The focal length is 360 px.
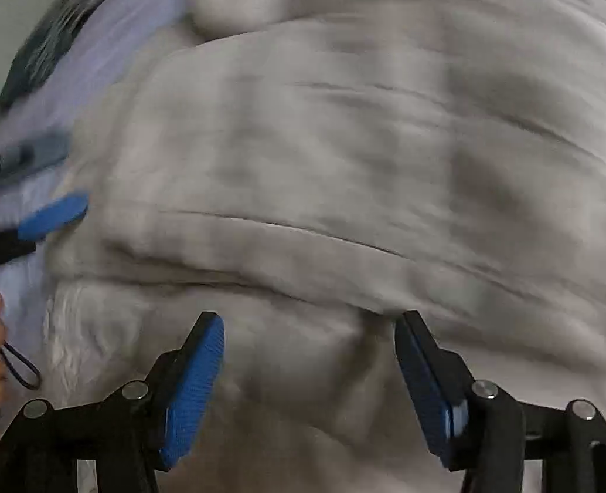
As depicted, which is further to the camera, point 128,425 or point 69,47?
point 69,47

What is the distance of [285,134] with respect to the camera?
155mm

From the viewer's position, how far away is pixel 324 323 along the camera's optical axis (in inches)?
5.21

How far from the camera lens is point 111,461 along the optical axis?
5.4cm

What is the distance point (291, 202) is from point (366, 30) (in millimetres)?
90

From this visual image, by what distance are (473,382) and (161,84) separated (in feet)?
0.757

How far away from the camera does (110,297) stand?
21.0 cm

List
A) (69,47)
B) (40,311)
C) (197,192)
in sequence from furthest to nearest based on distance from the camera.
1. (69,47)
2. (40,311)
3. (197,192)

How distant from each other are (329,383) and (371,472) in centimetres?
3.6

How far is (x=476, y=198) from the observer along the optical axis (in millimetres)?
117

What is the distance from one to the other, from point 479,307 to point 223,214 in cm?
11.3

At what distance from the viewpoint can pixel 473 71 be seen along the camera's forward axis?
124 millimetres

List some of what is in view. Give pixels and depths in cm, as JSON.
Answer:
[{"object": "jacket", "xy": [406, 134], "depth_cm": 13.7}]

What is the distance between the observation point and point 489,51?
0.120 metres

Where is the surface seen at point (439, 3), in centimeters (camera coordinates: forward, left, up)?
(13.2, -6.3, 11.2)

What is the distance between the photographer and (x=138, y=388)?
0.251 ft

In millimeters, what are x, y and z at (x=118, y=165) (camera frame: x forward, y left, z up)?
(208, 119, 51)

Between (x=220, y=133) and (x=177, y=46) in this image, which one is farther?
(x=177, y=46)
